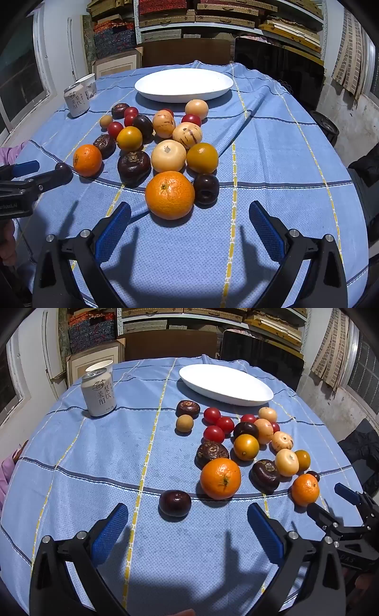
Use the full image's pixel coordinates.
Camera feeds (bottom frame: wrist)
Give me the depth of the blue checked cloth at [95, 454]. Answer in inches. Somewhere near 7.6in.
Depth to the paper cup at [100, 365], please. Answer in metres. Maybe 0.250m.
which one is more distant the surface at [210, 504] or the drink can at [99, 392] The drink can at [99, 392] is further.
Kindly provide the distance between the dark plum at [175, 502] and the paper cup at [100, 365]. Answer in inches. Roughly 14.3in.
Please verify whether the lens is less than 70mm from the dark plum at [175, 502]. no
